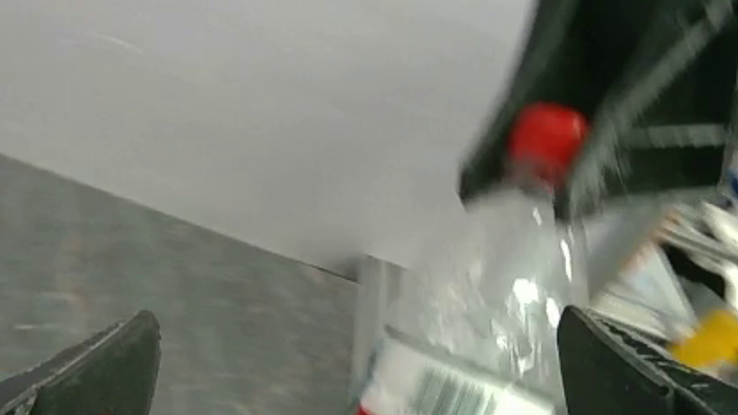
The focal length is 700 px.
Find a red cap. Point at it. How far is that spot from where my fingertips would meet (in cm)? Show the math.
Where the fingertips would meet: at (355, 314), depth ≈ 14.9 cm
Red cap: at (549, 135), depth ≈ 22.4 cm
Ahead = object depth - fingertip depth = 22.4 - 14.9 = 7.5 cm
Right of the fingertips ≈ 6.2 cm
Down from the fingertips ≈ -4.8 cm
Straight-line distance = sqrt(ahead^2 + right^2 + down^2) = sqrt(7.5^2 + 6.2^2 + (-4.8)^2) = 10.9 cm
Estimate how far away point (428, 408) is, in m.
0.199
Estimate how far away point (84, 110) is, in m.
0.824
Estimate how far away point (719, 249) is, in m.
1.369
